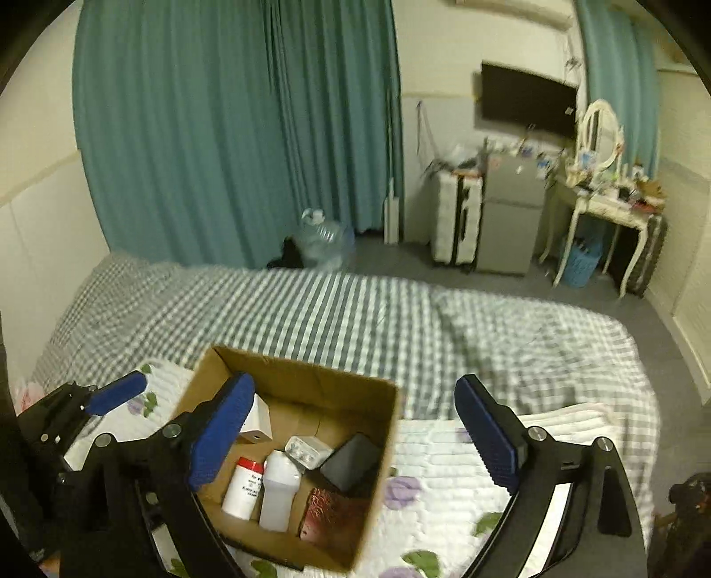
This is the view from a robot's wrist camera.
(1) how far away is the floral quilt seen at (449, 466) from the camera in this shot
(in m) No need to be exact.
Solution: That's 0.26 m.
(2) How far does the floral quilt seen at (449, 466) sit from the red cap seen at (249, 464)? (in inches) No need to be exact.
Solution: Just about 9 in.
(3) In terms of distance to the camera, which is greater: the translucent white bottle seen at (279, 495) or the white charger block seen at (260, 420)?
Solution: The farther one is the white charger block.
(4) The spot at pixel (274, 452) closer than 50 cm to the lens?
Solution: yes
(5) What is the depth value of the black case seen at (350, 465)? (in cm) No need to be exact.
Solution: It's roughly 25 cm from the lens.
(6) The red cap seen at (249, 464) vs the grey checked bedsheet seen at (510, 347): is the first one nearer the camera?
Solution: yes
